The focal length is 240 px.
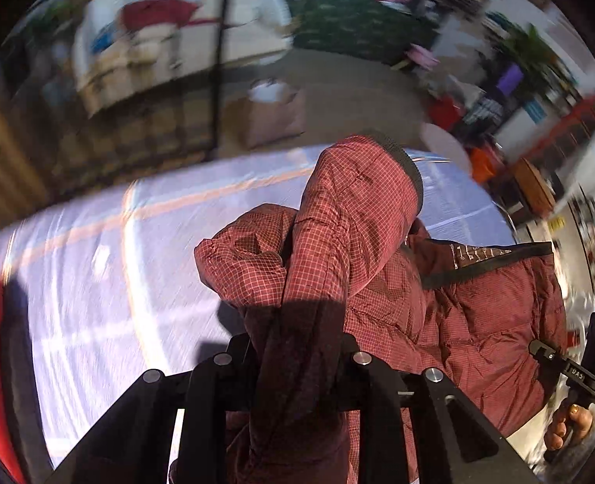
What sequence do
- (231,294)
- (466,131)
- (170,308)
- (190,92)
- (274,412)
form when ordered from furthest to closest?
(466,131) > (190,92) > (170,308) > (231,294) > (274,412)

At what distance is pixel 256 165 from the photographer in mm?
355

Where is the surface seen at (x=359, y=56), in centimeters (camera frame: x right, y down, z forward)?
(66.4, -195.6, 188.5)

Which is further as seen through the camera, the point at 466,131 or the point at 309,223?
the point at 466,131

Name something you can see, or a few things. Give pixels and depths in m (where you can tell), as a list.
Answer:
- black cuff (411,169)
- cardboard box (270,113): 0.877 m
- dark red checked padded jacket (469,312)
- pale blue cloth (98,262): 0.287 m

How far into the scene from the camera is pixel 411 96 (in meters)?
1.829

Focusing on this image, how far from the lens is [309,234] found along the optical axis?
104 millimetres

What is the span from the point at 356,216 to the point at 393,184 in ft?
0.117

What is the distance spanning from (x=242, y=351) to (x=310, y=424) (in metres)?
0.038

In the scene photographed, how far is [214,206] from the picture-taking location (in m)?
0.325

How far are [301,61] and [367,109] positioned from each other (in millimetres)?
681

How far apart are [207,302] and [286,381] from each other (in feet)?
0.845

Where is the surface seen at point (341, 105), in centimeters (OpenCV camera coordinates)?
(28.8, -88.0, 134.1)

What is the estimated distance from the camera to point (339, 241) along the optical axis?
107 mm

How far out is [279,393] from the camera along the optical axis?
6.4 centimetres

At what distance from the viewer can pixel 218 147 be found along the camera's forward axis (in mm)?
942

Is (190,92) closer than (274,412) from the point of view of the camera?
No

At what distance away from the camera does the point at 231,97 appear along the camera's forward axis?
1.107 meters
